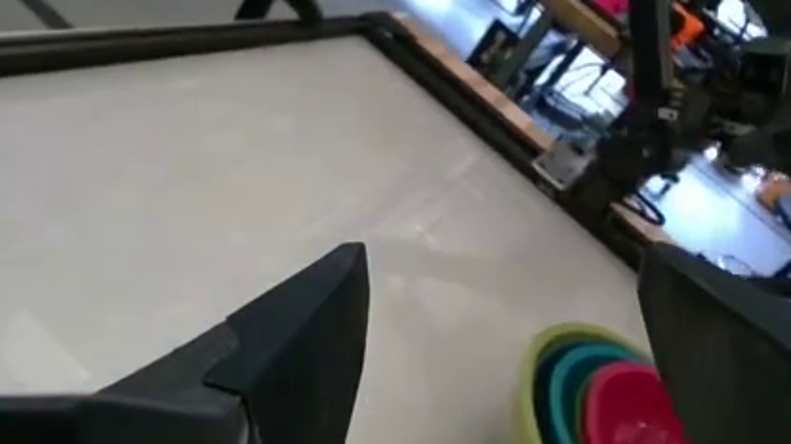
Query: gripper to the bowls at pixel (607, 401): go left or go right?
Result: right
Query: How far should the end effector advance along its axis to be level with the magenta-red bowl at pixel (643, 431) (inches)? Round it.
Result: 9
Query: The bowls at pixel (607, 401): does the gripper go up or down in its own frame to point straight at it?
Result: down
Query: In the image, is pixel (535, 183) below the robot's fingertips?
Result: no
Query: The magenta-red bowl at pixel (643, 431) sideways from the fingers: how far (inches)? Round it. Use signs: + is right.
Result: +5
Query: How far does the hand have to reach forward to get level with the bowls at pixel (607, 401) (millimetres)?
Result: 217
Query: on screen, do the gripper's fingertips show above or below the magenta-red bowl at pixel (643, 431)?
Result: above
